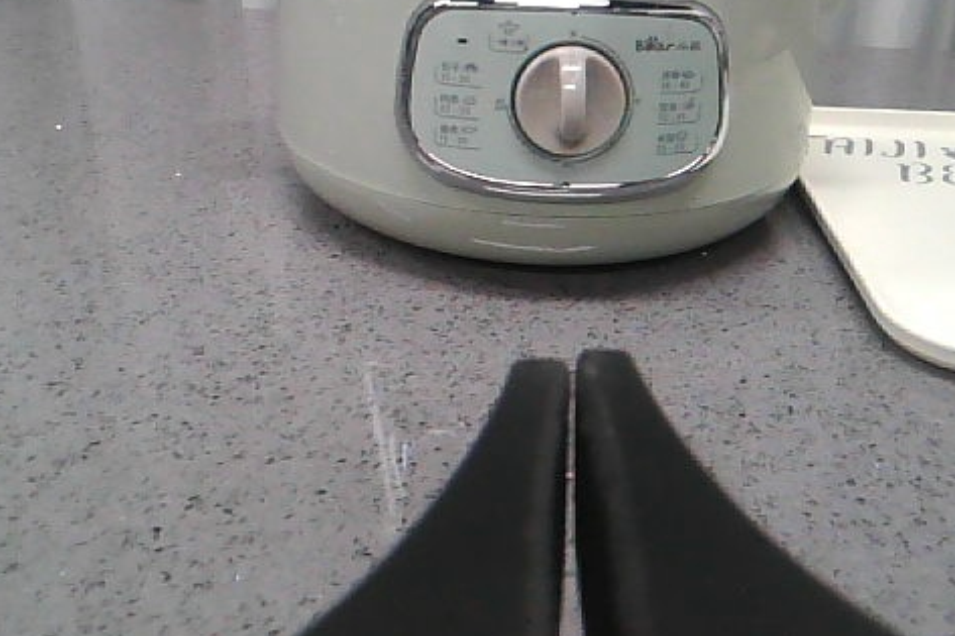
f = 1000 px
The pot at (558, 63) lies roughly 22.5 centimetres from the fingertips.
